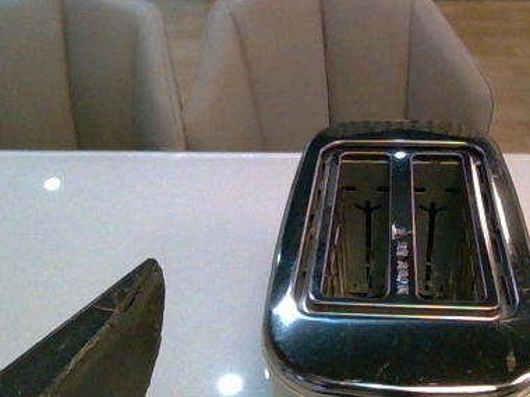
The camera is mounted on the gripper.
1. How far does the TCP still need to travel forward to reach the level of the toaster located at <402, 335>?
0.12 metres
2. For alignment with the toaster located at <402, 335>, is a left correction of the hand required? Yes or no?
no
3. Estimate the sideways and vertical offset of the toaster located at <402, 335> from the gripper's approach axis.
0.02 metres to the right, then 0.15 metres down
